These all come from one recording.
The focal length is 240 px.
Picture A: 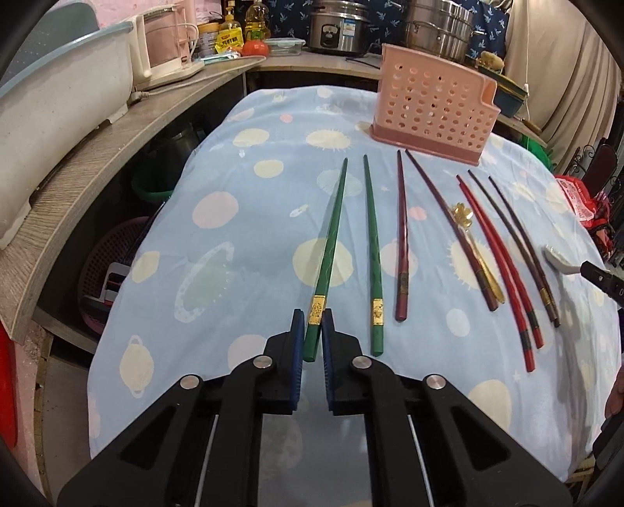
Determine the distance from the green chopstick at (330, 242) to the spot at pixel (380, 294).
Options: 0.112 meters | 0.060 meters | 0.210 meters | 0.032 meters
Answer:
0.060 meters
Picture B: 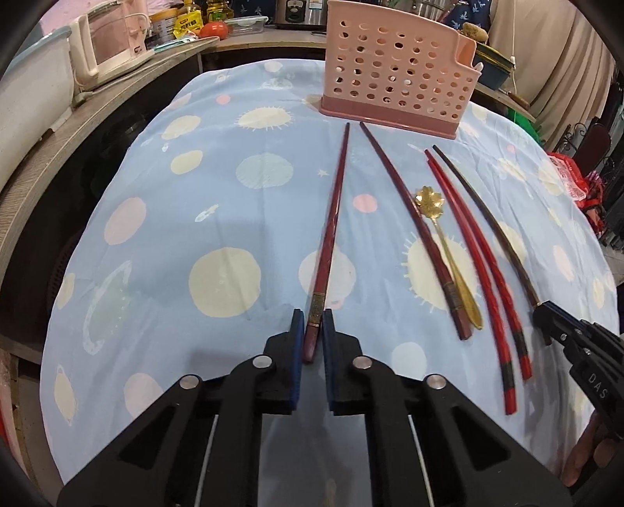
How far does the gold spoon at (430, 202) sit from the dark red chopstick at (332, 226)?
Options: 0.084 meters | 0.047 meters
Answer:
0.084 meters
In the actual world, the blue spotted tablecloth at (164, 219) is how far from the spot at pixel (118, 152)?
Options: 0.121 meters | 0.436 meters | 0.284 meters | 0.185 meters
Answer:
0.436 meters
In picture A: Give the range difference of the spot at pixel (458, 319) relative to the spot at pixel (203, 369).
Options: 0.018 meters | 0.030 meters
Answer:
0.030 meters
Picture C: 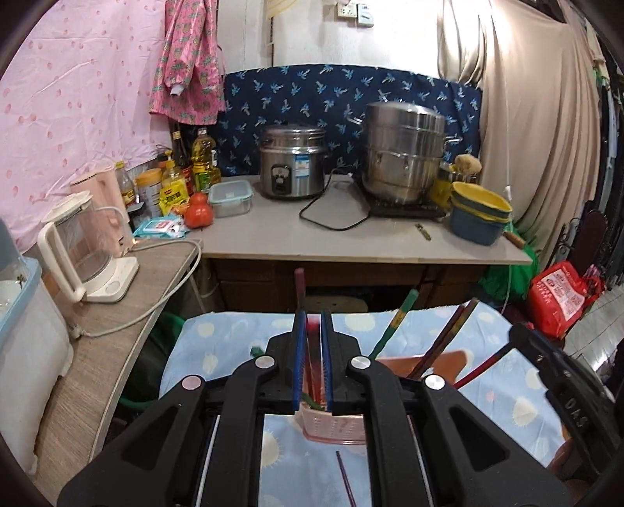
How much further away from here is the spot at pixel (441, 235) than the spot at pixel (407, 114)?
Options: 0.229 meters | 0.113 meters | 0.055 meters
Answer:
0.113 meters
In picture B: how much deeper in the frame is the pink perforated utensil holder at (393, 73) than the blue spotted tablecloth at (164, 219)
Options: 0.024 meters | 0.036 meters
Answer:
0.036 meters
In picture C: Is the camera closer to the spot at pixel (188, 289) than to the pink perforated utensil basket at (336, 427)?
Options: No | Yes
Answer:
No
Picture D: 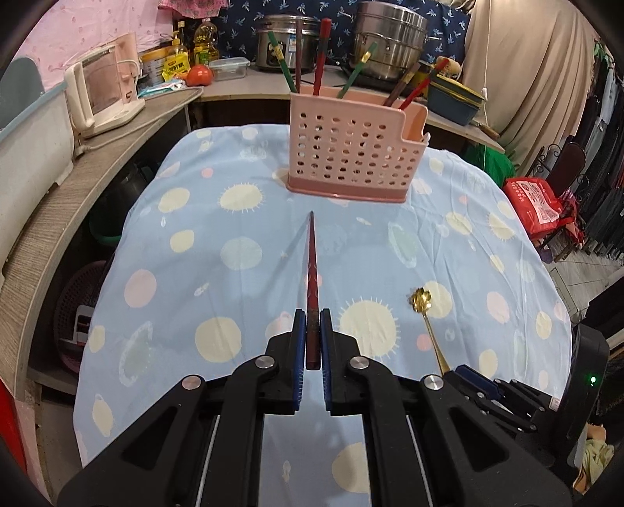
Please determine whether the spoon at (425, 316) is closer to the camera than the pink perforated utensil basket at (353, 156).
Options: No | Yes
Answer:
Yes
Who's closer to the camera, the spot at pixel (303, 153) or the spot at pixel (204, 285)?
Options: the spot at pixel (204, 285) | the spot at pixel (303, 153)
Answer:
the spot at pixel (204, 285)
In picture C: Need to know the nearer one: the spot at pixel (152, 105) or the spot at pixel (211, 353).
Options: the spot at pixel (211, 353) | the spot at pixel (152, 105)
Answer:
the spot at pixel (211, 353)
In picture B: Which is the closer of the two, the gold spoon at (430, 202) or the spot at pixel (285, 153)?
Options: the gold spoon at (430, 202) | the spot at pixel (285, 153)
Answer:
the gold spoon at (430, 202)
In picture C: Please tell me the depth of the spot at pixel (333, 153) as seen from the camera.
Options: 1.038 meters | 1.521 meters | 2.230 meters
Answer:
1.038 meters
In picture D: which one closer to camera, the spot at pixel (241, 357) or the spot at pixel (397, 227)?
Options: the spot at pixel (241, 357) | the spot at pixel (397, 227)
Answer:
the spot at pixel (241, 357)
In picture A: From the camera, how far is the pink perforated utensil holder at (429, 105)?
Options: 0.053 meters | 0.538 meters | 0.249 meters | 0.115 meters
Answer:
0.249 meters
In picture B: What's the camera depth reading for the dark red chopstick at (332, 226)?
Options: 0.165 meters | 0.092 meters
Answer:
0.165 meters
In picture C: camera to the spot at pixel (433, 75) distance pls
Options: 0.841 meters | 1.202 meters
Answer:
0.841 meters
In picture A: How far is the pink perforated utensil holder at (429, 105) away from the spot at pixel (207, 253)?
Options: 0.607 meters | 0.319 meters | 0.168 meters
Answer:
0.319 meters
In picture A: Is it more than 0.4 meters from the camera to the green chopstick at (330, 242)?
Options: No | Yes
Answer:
No
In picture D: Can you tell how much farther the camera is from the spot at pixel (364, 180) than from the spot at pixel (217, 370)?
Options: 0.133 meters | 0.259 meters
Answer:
0.133 meters
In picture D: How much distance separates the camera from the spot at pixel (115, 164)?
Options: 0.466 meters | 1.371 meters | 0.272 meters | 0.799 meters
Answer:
0.272 meters
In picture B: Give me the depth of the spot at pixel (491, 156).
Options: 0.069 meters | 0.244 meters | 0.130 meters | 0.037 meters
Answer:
0.244 meters
